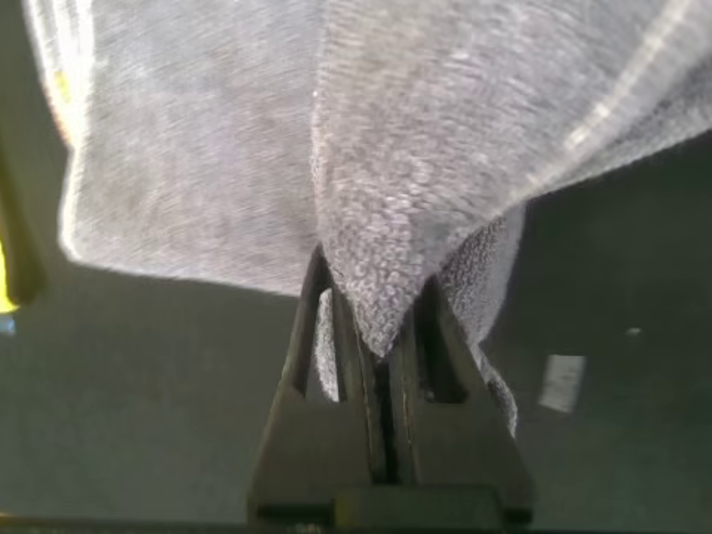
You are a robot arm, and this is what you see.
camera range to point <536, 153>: 13.8 cm
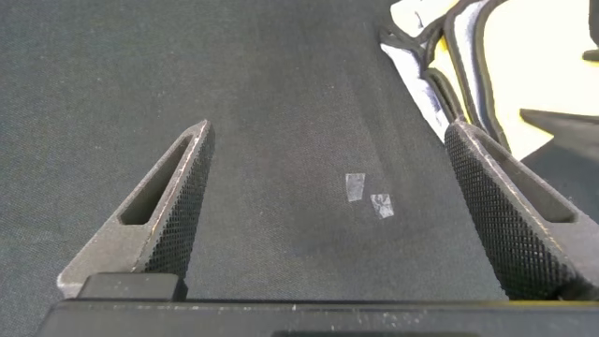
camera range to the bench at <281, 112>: 29.9 cm
